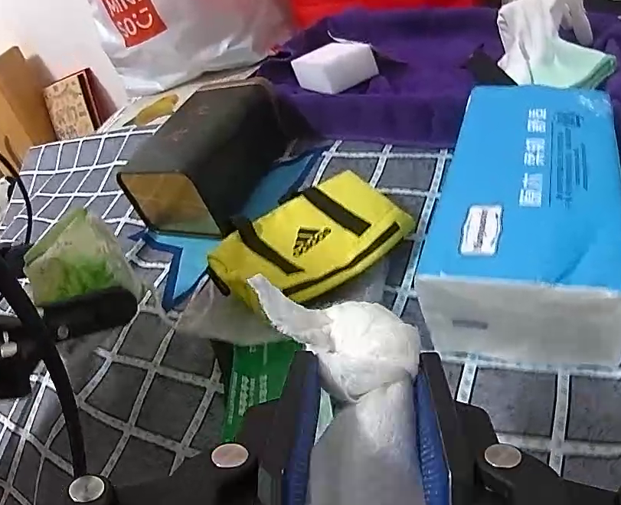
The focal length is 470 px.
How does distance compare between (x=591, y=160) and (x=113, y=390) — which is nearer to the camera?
(x=591, y=160)

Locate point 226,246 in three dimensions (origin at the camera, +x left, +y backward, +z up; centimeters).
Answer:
(4.8, -26.7, 0.3)

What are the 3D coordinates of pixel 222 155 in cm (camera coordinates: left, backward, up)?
(6.2, -32.0, 6.6)

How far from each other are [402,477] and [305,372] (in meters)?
0.034

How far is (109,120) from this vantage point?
613mm

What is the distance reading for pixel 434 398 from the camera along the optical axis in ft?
0.319

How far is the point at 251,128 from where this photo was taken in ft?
1.125

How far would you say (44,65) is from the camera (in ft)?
3.021

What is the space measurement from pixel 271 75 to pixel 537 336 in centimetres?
37.2

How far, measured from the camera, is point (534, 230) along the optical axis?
17.1 centimetres

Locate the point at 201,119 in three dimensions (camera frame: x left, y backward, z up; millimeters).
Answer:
(83, -335, 98)

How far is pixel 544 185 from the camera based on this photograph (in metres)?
0.183

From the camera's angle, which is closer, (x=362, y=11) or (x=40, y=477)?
(x=40, y=477)

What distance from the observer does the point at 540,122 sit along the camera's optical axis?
21.6 cm

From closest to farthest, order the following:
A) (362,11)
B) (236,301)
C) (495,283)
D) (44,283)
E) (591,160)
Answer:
(495,283) < (591,160) < (44,283) < (236,301) < (362,11)

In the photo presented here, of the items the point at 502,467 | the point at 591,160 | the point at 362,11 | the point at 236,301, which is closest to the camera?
the point at 502,467

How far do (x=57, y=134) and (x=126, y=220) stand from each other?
0.779m

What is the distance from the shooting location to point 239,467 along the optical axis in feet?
0.254

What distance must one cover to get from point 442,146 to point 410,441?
0.261 m

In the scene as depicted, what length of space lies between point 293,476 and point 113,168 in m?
0.454

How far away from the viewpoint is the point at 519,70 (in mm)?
328

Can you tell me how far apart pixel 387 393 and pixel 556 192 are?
0.127m
